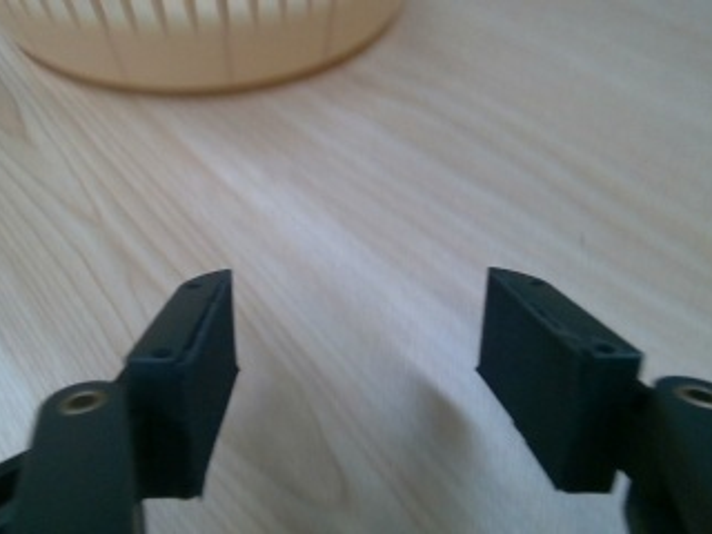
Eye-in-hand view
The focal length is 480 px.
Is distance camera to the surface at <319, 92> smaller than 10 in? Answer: yes
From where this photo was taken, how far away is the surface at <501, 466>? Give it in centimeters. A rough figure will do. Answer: I'd say 11 cm.
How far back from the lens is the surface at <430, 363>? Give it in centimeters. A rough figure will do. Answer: Around 12 cm.
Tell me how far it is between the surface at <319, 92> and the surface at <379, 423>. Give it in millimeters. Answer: approx 123 mm
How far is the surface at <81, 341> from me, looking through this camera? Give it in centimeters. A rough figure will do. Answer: Maybe 12 cm.
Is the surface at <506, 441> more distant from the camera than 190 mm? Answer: no
